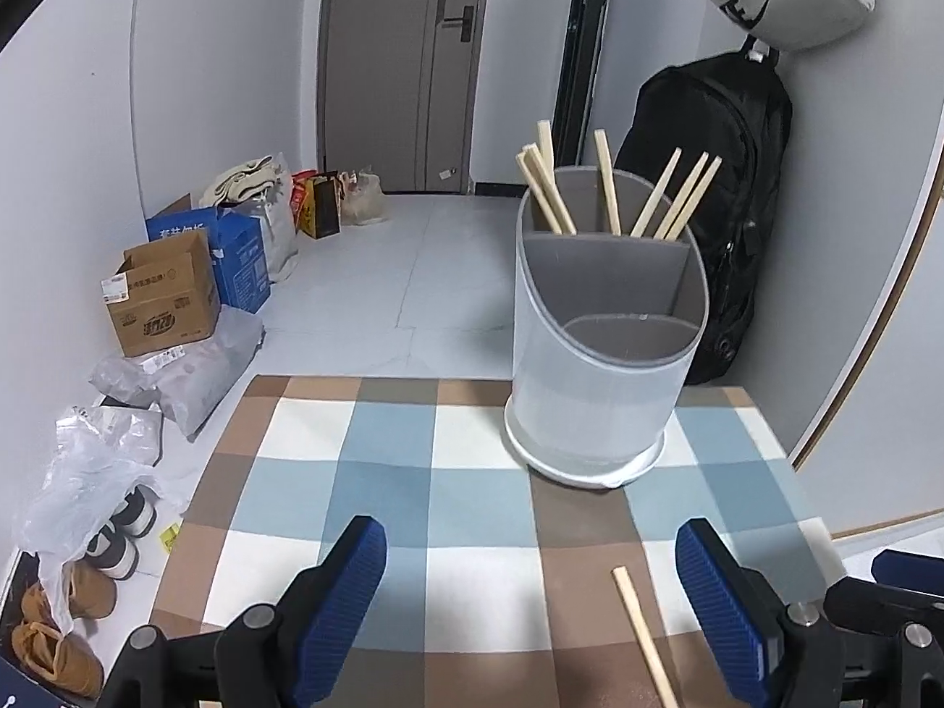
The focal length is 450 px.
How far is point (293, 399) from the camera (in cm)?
31.6
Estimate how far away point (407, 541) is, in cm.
24.3
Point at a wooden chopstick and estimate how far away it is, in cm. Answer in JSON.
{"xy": [623, 582], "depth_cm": 23.4}
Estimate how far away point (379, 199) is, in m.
1.80
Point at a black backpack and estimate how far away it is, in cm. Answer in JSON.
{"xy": [728, 105], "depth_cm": 33.6}
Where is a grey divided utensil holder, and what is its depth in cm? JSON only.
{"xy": [587, 327], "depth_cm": 22.7}
